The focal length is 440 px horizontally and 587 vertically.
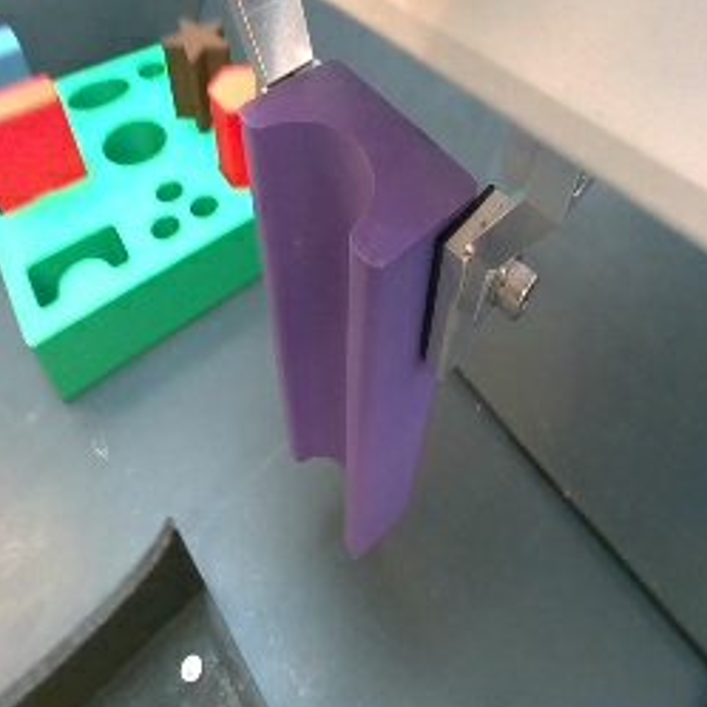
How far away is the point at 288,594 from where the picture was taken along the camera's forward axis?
0.261 meters

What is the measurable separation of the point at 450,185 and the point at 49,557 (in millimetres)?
284

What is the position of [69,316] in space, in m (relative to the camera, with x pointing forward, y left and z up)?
(0.283, 0.184, 0.018)

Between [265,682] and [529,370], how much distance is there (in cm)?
22.3

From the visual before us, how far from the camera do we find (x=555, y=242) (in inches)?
11.89

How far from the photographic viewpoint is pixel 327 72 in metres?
0.136

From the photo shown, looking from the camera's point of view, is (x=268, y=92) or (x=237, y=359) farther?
(x=237, y=359)

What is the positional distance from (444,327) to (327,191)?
4.9 centimetres

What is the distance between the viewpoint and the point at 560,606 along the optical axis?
26.8cm

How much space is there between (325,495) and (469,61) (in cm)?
24.5

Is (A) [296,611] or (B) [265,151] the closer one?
(B) [265,151]

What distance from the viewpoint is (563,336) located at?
297mm

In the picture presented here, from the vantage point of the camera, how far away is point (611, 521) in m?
0.279

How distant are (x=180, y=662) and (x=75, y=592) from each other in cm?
7.5

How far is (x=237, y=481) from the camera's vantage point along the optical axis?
29.2cm

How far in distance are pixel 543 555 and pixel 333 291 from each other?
20.8 cm

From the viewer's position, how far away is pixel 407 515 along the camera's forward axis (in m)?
0.289

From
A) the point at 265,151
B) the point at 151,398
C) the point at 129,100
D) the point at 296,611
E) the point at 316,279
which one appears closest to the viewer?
the point at 265,151

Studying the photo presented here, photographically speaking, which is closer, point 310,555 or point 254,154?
point 254,154

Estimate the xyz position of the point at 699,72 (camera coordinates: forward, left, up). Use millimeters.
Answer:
(55, -43, 26)

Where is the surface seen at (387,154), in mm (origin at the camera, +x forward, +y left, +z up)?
(117, -9, 39)

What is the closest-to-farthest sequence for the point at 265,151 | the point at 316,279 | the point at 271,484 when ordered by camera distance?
the point at 265,151 → the point at 316,279 → the point at 271,484

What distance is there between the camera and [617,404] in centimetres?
27.9
